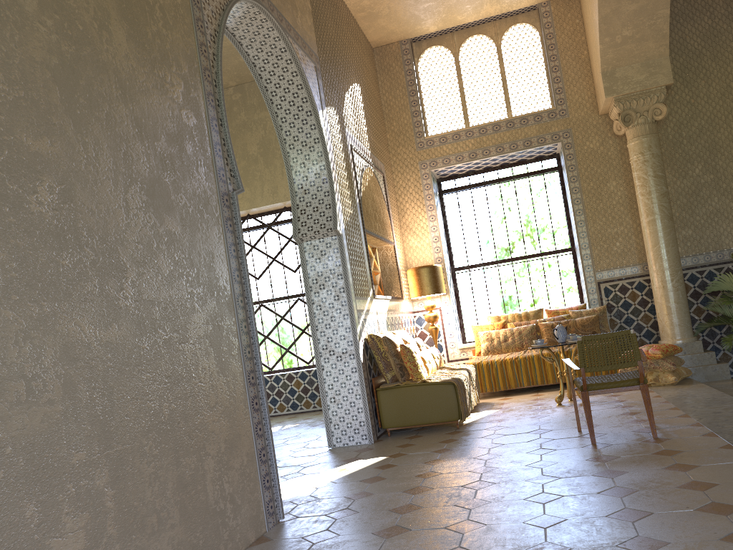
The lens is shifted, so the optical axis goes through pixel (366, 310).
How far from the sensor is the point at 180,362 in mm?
4688

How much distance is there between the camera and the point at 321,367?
942 centimetres

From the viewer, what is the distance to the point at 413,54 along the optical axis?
14363 millimetres

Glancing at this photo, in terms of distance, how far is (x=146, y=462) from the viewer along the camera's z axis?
13.5 ft

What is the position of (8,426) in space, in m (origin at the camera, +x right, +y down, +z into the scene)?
(-1.76, 0.57, 3.12)

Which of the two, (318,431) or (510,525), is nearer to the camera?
(510,525)

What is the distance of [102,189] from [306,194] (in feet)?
18.0

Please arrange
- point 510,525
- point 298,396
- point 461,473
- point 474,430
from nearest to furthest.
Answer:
point 510,525, point 461,473, point 474,430, point 298,396

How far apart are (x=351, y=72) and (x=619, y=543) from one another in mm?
9927

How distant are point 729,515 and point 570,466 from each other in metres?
2.00

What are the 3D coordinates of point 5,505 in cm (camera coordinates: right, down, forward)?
(-173, 93, 303)

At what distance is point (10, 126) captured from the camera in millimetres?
3443

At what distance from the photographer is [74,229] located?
3.81m

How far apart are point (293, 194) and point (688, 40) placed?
8.99 m

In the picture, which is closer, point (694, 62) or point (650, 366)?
point (650, 366)

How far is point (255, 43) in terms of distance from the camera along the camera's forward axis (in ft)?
27.4

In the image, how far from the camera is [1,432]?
308cm

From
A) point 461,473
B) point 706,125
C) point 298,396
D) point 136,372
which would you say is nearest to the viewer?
point 136,372

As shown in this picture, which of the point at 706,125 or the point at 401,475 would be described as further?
the point at 706,125

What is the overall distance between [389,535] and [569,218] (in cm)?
1089

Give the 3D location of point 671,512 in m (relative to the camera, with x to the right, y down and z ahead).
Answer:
(2.18, 1.44, 4.54)

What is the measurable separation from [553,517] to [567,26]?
11.7 m

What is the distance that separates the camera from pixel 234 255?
5.84 metres
